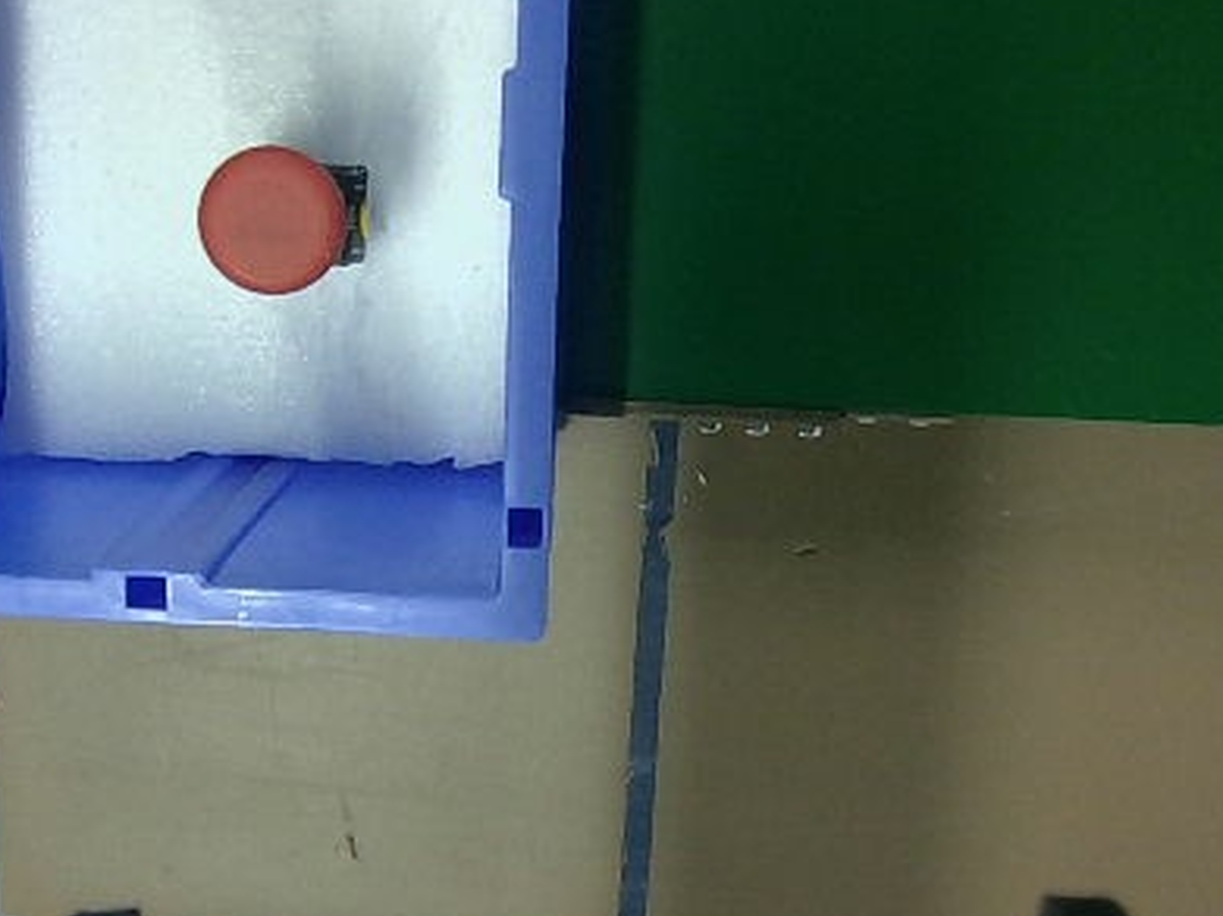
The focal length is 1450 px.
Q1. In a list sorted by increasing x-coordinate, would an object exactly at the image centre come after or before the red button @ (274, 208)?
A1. after

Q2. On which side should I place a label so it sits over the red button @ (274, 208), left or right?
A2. left

